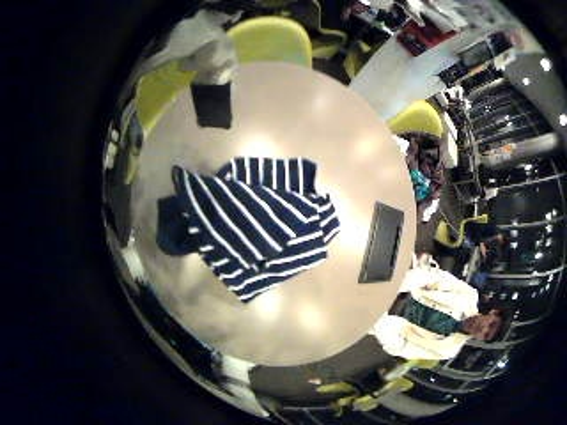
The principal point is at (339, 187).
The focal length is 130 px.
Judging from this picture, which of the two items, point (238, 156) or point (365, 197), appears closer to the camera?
point (238, 156)

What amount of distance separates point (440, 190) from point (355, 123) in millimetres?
618

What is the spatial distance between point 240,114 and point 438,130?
2.904 ft

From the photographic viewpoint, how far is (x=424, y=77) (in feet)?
2.147

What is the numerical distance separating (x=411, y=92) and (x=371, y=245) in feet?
3.631

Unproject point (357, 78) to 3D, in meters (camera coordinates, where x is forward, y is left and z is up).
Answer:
(1.092, -0.170, 1.084)

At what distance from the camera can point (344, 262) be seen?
0.971ft

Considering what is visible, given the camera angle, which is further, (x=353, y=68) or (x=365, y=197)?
(x=353, y=68)

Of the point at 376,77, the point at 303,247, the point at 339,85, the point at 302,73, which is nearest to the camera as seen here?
the point at 303,247

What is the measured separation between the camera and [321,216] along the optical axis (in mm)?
242

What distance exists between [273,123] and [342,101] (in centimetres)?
22.1

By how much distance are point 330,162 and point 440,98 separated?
4841 millimetres

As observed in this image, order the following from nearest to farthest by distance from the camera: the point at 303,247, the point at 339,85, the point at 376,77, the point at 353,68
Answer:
the point at 303,247, the point at 339,85, the point at 376,77, the point at 353,68

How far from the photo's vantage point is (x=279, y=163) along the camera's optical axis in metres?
0.253

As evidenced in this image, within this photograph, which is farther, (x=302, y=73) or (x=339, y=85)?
(x=339, y=85)

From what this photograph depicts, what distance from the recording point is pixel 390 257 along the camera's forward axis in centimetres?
36.6

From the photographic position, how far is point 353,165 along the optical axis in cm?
34.8

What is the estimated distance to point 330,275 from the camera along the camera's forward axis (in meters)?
0.275

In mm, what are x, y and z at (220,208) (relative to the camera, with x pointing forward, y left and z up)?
(145, 168, -30)

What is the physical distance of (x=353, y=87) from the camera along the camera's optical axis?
1179 millimetres

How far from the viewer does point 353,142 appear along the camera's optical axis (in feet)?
1.177

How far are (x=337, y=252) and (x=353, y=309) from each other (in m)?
0.190

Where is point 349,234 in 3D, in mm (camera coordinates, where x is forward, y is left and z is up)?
(314, -24, -116)
